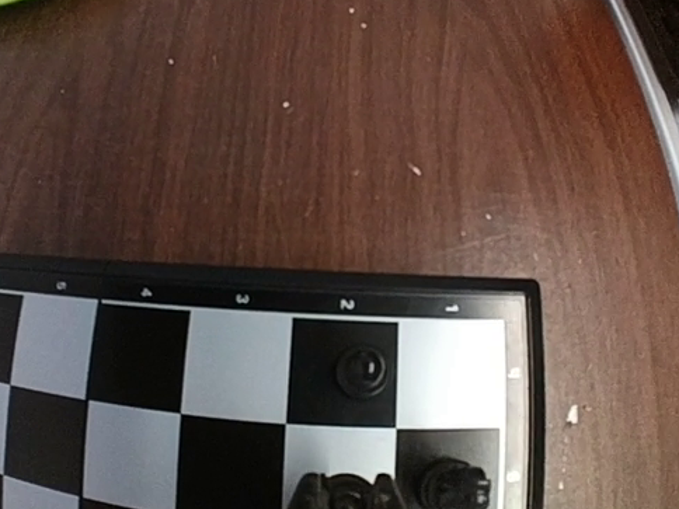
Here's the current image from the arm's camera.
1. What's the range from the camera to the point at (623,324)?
15.5 centimeters
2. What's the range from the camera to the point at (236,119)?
18.0 centimeters
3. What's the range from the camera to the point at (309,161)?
17.4 centimeters
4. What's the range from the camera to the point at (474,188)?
17.1 centimeters
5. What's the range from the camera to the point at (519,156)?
17.6 centimeters
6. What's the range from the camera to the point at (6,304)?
13.8 centimeters
